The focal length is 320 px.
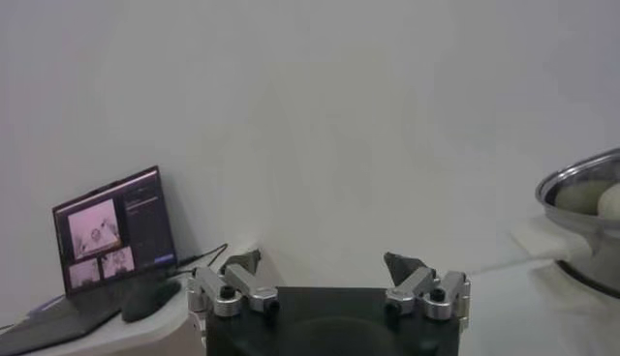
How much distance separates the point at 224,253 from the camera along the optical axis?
2.390 ft

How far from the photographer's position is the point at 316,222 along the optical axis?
0.72 m

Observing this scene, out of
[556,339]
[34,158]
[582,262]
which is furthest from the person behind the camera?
[34,158]

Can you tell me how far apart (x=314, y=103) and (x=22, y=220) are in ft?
2.98

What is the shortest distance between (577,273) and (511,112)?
39.0 centimetres

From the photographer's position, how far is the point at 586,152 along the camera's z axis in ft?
1.93

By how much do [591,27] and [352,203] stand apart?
53.6 cm

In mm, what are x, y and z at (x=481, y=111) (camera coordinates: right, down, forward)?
(332, -132, 617)

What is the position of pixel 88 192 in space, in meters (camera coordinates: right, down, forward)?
(-0.583, 0.036, 0.826)

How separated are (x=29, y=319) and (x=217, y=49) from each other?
760 mm

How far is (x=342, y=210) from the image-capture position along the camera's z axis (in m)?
0.70

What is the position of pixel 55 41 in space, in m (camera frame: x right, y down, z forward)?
(-0.653, -0.353, 0.805)

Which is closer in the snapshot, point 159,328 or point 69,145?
point 159,328

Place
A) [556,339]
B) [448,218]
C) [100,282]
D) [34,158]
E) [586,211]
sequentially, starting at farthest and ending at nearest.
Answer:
[34,158] > [100,282] > [448,218] > [556,339] > [586,211]

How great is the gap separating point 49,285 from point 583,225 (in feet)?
3.97

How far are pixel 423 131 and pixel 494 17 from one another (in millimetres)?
241

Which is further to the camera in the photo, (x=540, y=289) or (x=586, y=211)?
(x=586, y=211)

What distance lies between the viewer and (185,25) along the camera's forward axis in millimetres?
725

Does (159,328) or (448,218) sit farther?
(448,218)

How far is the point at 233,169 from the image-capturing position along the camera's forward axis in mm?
744

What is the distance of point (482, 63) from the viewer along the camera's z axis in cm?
60.5

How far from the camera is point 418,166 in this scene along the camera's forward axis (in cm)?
65.6

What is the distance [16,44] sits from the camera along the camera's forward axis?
0.83 metres
